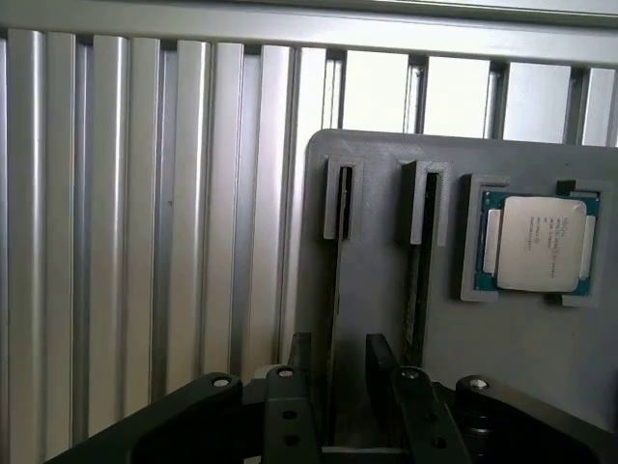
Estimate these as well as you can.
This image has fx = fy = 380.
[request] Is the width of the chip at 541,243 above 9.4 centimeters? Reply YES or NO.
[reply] NO
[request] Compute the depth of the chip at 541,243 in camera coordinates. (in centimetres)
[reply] 16.7
